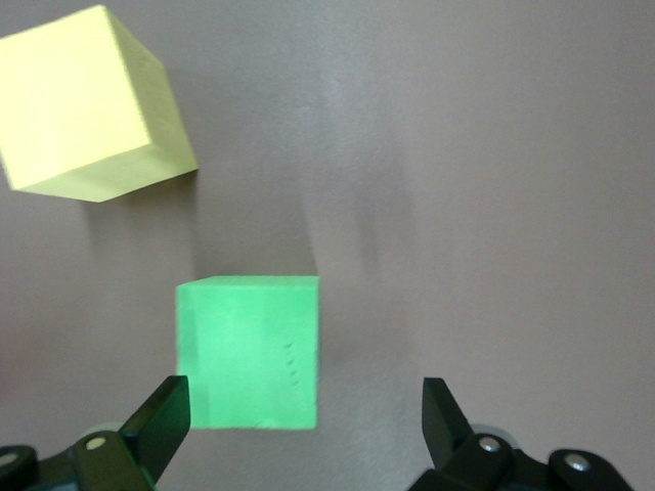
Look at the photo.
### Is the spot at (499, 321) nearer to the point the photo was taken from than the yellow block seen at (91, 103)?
no

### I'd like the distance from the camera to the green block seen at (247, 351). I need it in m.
0.17 metres

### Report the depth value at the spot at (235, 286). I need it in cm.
17 centimetres

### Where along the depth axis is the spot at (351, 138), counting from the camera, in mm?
226 millimetres

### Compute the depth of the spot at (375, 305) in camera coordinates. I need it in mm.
230 millimetres

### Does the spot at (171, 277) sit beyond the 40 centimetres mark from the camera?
no

